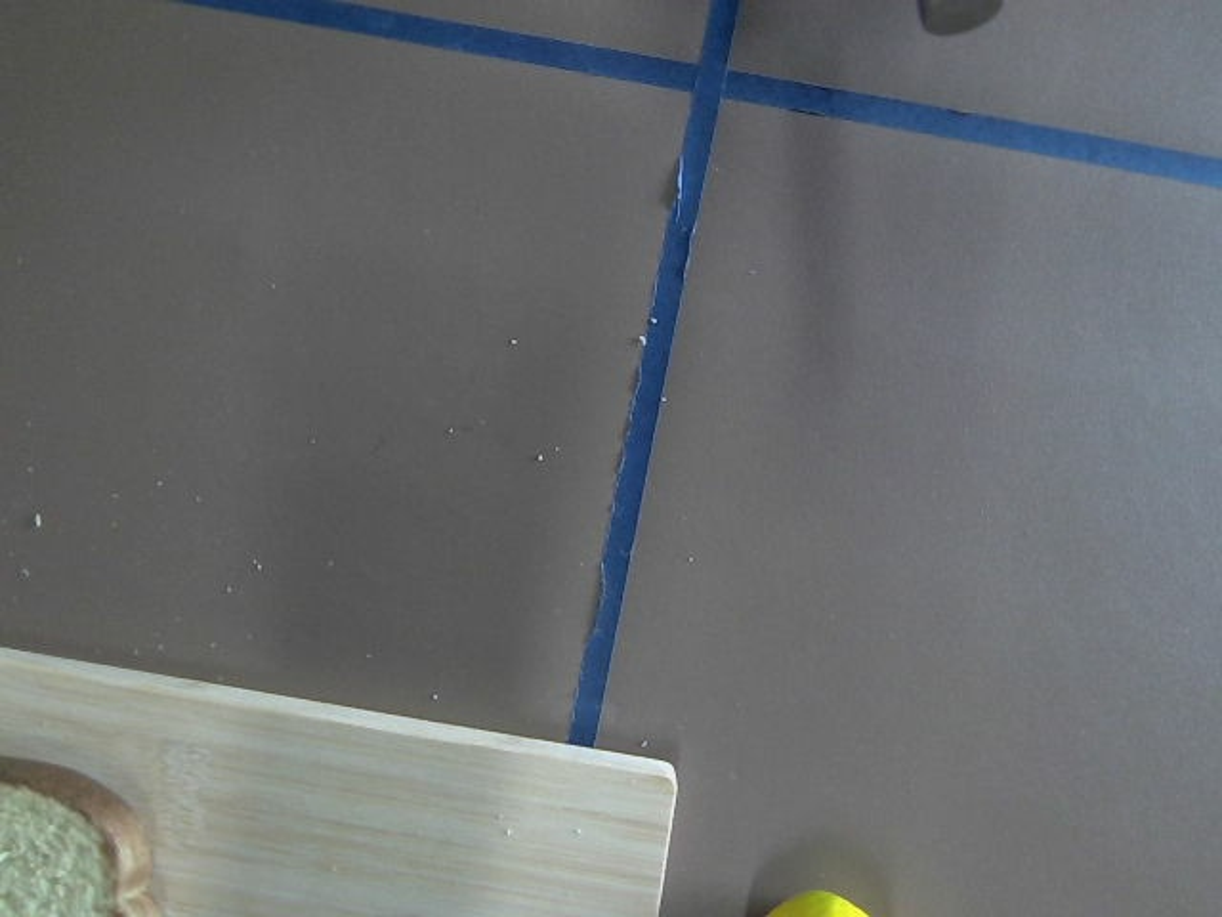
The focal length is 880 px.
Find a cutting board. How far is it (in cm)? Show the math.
Pixel: (281, 807)
Endpoints: (109, 786), (661, 879)
Size in the image = sqrt((661 - 109)^2 + (879 - 786)^2) = 560 px
True size ≈ 20.1 cm
Depth = focal length * true size / size in the image = 880 * 20.1 / 560 = 31.6 cm
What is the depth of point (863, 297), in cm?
32.0
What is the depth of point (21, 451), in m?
0.331
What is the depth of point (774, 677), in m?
0.323
